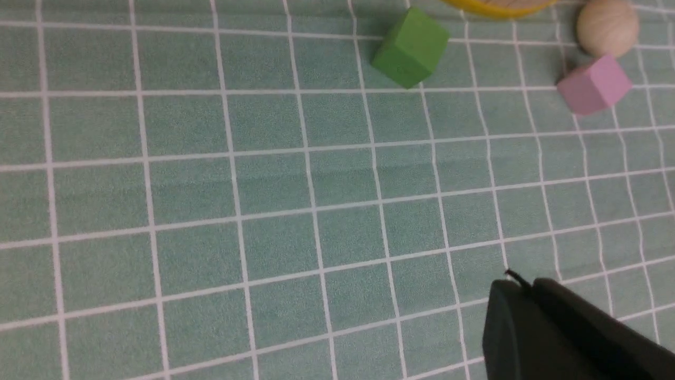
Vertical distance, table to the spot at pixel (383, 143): 0.0 in
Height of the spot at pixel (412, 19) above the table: 1.3 in
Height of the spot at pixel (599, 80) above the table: 1.4 in
